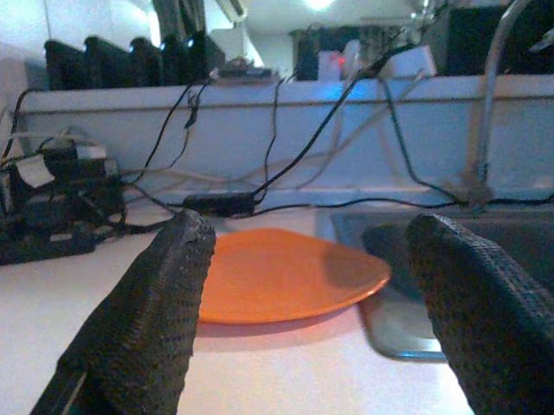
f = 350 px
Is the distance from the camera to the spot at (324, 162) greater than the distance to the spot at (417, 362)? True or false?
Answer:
True
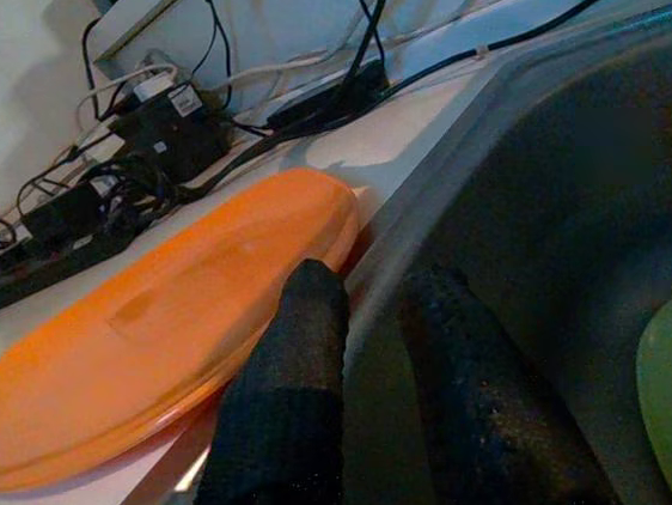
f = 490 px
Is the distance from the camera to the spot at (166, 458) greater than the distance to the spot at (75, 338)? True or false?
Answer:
False
